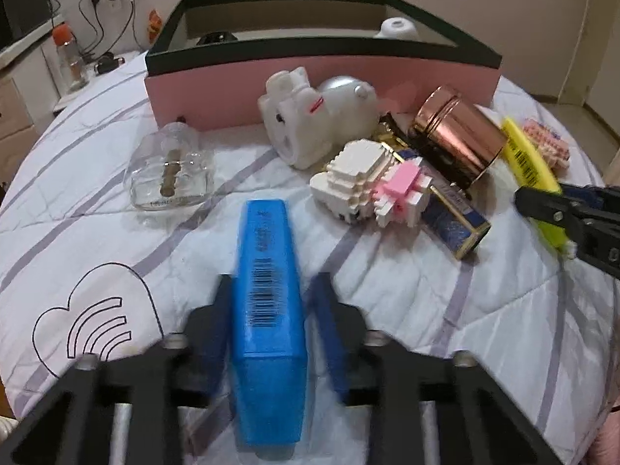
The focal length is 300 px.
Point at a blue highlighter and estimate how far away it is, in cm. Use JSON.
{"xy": [269, 338], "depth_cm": 9.0}
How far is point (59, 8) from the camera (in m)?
0.813
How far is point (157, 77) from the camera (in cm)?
16.1
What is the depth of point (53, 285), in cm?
11.4
